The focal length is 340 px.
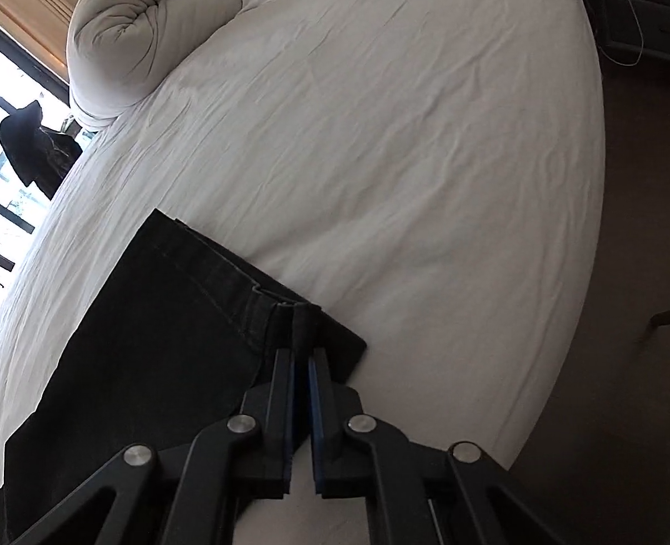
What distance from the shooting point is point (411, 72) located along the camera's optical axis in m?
0.202

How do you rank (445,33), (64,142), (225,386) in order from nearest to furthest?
(225,386) < (445,33) < (64,142)

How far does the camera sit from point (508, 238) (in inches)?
4.68

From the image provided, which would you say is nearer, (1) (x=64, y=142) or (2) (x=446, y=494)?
(2) (x=446, y=494)

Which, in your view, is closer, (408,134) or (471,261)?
(471,261)

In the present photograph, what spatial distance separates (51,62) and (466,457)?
7.997ft

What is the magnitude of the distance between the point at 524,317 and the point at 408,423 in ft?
0.172

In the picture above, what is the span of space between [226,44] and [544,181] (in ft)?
2.143

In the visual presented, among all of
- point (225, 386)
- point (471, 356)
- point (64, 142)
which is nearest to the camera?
point (471, 356)

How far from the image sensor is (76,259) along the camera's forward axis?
1.243ft

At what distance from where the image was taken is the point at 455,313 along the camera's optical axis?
11.7 cm

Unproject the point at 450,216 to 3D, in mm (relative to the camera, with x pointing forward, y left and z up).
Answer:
(136, -49, 23)

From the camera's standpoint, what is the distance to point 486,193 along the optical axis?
0.436ft

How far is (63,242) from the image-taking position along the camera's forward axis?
490 millimetres

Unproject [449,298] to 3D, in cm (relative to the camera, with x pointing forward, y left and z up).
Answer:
(12.0, -4.2, -1.0)

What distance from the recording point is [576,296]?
0.312 ft

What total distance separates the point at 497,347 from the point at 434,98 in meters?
0.146

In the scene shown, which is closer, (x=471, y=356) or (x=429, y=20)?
(x=471, y=356)

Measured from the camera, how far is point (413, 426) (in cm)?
10.3

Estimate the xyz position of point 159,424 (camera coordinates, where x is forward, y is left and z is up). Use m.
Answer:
(0.157, 0.094, -0.085)

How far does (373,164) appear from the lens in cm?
17.3

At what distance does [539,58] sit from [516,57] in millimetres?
16

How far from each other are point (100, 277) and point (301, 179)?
24.7 centimetres
